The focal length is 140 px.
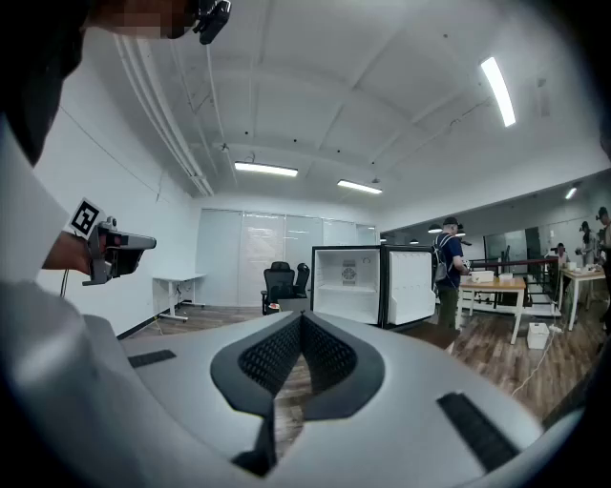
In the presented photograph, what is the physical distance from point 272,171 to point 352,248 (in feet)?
8.25

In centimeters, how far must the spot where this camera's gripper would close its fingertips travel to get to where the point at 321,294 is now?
87.7

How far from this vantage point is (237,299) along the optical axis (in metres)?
3.12

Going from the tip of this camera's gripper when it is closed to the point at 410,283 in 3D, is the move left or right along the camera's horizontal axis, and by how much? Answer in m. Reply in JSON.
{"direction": "right", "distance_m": 0.602}

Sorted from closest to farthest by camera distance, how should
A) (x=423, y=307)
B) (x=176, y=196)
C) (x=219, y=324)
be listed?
(x=423, y=307) < (x=219, y=324) < (x=176, y=196)

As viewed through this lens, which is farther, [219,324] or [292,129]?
[292,129]

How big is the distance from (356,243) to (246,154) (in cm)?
399.6

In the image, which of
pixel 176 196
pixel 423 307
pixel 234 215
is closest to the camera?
pixel 423 307

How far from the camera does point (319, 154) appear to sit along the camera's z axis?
3.15 meters

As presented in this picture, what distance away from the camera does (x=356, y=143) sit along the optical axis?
2866 millimetres

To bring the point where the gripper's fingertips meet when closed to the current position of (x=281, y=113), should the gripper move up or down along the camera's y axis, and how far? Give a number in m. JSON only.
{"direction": "up", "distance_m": 2.471}

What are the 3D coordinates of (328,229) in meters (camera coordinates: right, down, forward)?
(0.678, -0.363, 4.208)

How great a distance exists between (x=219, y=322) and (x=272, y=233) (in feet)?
7.79

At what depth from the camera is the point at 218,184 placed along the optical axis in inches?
135.04

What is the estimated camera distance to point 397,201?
153.88 inches

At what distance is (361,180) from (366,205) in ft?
3.45

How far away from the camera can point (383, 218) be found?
451.8 cm

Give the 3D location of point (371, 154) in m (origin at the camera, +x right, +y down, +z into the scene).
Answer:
(1.678, -2.210, 3.162)

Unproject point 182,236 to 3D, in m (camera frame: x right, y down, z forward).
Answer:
(-2.796, -0.105, 2.692)

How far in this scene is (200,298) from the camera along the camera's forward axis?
112.36 inches

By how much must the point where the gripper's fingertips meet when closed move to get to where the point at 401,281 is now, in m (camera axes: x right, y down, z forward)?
(0.534, 0.169, 0.589)

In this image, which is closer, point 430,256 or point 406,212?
point 430,256

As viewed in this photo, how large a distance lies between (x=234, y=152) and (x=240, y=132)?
594mm

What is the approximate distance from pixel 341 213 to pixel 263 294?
3501mm

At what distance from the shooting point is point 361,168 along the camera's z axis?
3525 mm

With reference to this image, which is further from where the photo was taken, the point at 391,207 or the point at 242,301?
the point at 391,207

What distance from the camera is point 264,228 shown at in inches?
143.68
